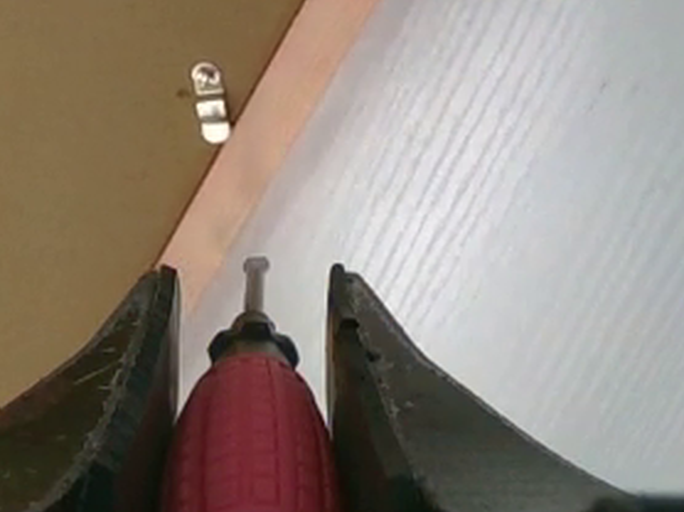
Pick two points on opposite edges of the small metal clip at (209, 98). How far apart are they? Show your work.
True size: about 2.4 cm
Edge pixels: (203, 62), (217, 144)
Size in the image = sqrt((217 - 203)^2 + (144 - 62)^2) = 83 px
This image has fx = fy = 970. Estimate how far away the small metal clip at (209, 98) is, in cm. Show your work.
Depth = focal length * true size / size in the image = 970 * 2.4 / 83 = 28.0 cm
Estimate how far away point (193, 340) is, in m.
0.30
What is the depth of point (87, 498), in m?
0.07
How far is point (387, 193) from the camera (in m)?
0.29
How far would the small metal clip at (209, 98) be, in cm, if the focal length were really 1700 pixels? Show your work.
Depth = focal length * true size / size in the image = 1700 * 2.4 / 83 = 49.2 cm
